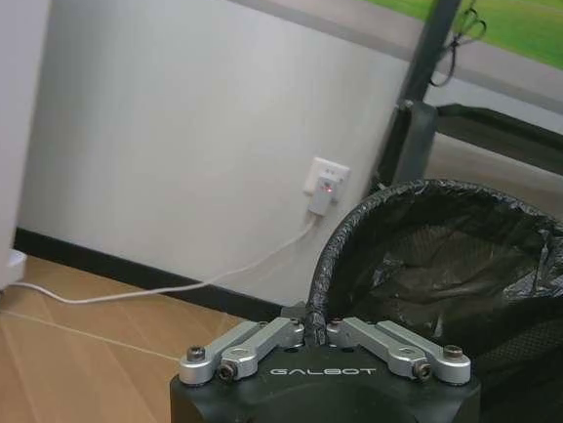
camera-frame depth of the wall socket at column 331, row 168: 88.3 centimetres
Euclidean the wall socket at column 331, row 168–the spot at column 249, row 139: 19.9 centimetres
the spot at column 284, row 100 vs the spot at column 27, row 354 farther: The spot at column 284, row 100
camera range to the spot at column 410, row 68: 72.6 centimetres
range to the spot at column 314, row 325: 17.3 centimetres
